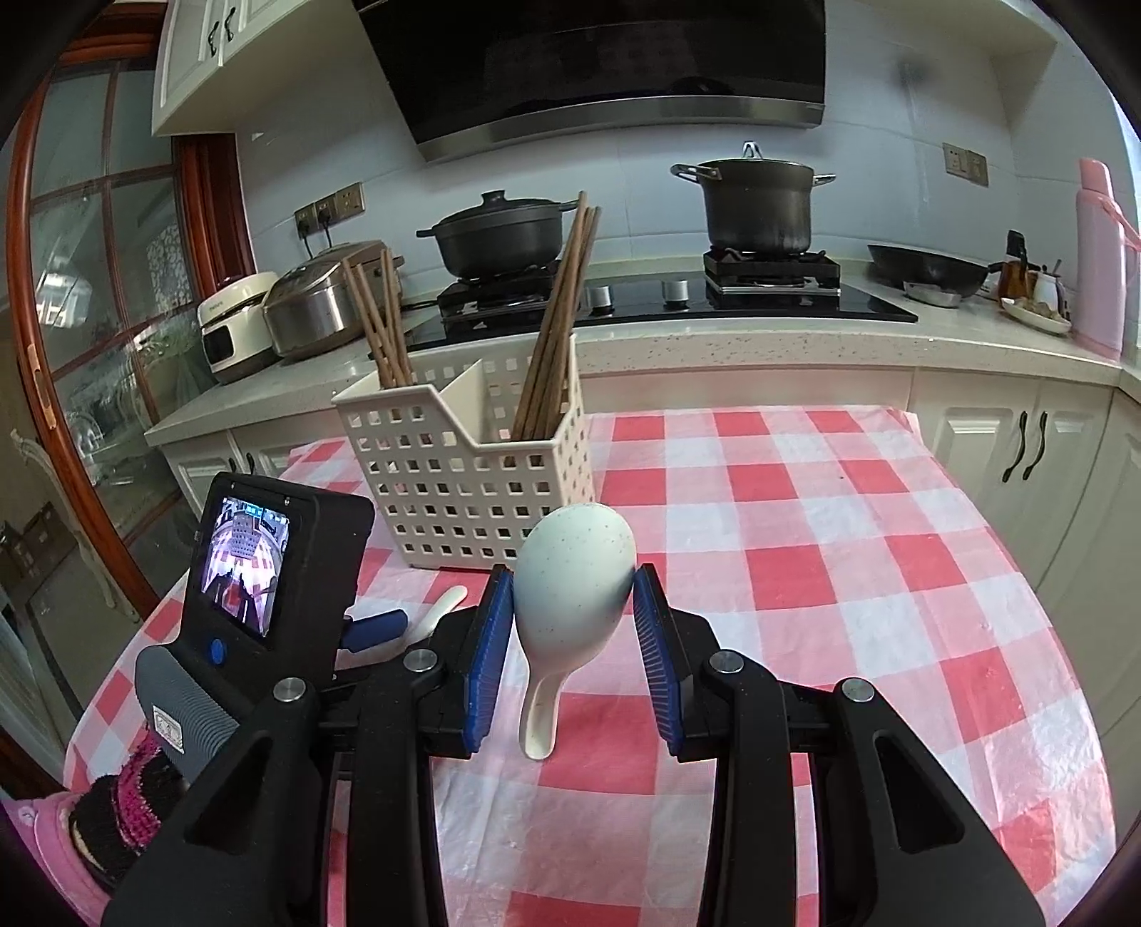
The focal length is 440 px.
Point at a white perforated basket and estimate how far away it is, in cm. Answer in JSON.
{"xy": [461, 493], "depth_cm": 27.1}
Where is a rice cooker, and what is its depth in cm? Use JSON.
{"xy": [235, 333], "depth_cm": 77.9}
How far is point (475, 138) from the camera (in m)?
0.750
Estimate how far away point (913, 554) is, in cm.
24.6
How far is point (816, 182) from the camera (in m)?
0.524
